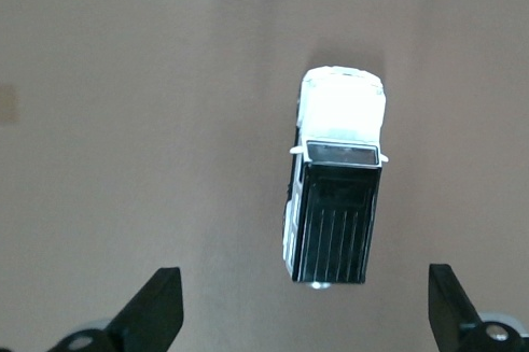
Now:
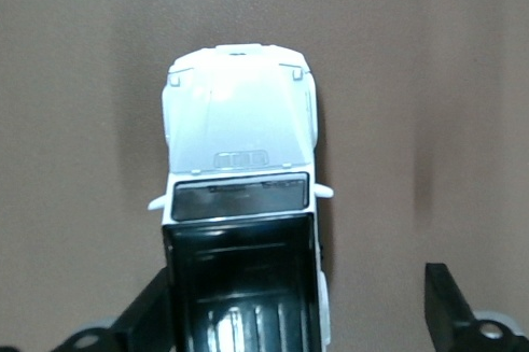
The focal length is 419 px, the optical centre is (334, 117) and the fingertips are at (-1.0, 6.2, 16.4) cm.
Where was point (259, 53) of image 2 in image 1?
[358, 75]
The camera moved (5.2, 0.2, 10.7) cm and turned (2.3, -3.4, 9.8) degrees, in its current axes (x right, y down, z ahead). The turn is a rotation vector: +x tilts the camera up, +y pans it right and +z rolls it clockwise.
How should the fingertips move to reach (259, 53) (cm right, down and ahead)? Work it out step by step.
In image 1: (358, 75)
Lens distortion: small
Corrected for the turn = (358, 75) rotated by (-2.3, 3.4, -9.8) degrees = (377, 86)
Shift in x = 377 - 259 = 118 px
Pixels from centre = 377 - 334 = 43 px
Depth = (focal length * move right - pixels from centre * move ahead) / shift = (419 * 5.2 - 43 * 10.7) / 118 = (2178.8 - 460.1) / 118 = 1718.7 / 118 = 14.6 cm
Right of the camera = (x - centre x) * depth / focal length = (259 - 334) * 14.6 / 419 = -2.6 cm
Down from the camera = (y - centre y) * depth / focal length = (53 - 117) * 14.6 / 419 = -2.2 cm
Offset = (right, down, depth) - fingertips = (-2.6, -2.2, 14.6) - (-1.0, 6.2, 16.4) = (-1.6, -8.4, -1.8) cm
If I closed now, would that point be between the fingertips? no
